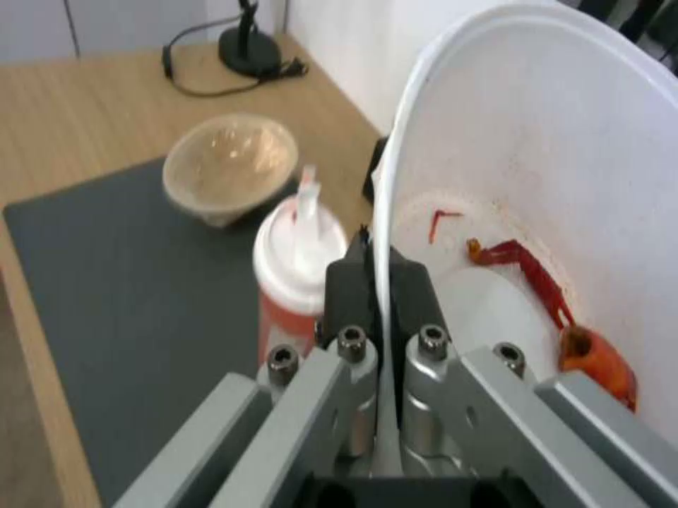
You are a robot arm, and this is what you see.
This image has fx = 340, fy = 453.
Measured in 3D, the distance from point column 558, row 167 to point column 602, row 273 is 56 mm.
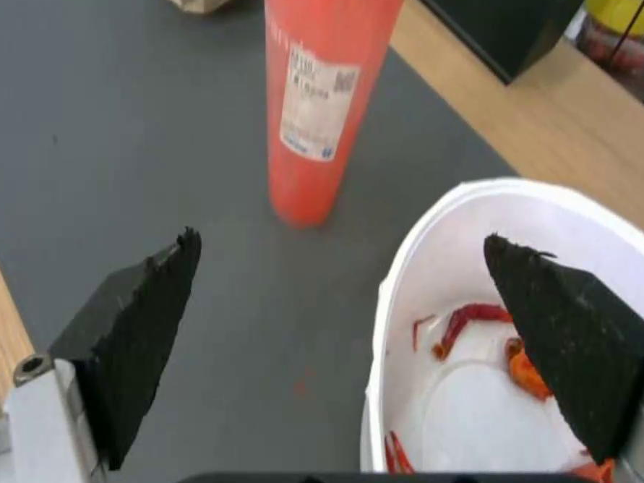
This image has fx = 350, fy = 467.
Measured in 3D, the distance from point column 436, row 225 to point column 182, row 372 is 175 mm.
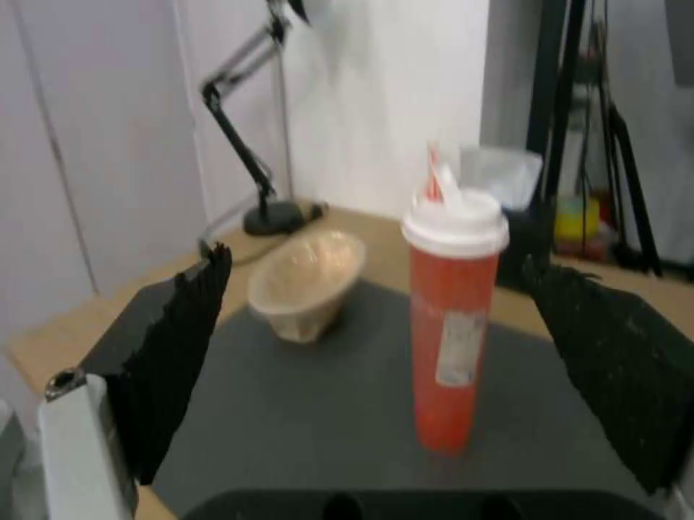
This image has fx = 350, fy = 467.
Measured in 3D, the distance from point column 295, row 136 to point column 589, row 422 is 847 mm.
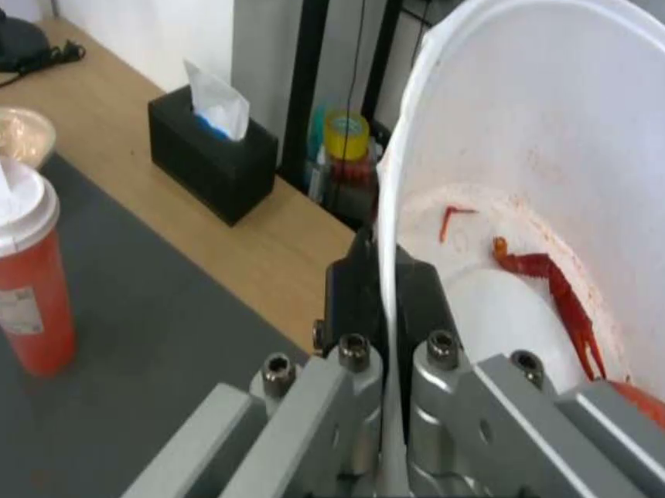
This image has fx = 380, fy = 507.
Measured in 3D, the distance from point column 396, row 306 to point column 199, row 190 is 636 mm.
